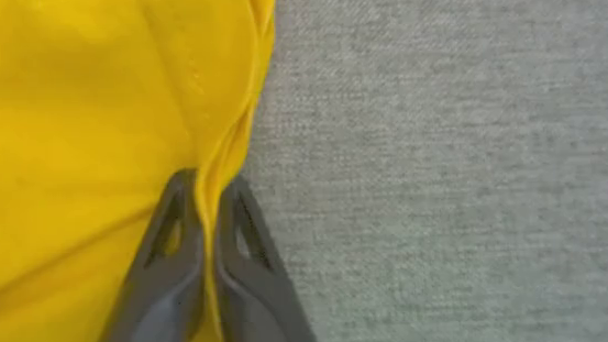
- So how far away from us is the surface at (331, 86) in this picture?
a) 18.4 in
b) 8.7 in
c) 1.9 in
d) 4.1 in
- d
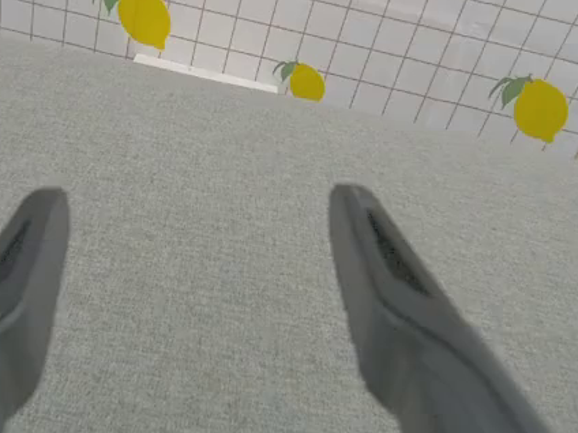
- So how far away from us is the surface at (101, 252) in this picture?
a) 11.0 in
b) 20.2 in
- a
